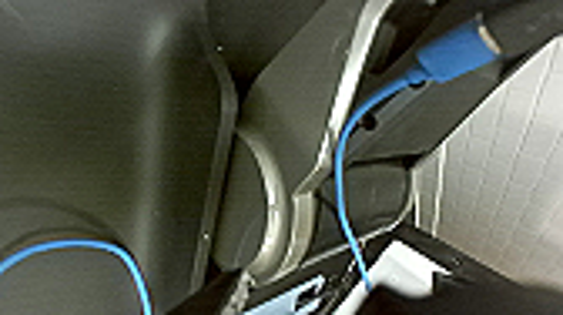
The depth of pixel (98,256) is 196 mm.
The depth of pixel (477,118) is 1052 mm.
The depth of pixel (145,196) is 204 mm.
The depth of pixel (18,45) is 142 mm.
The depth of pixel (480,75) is 185 mm.
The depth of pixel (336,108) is 158 mm.
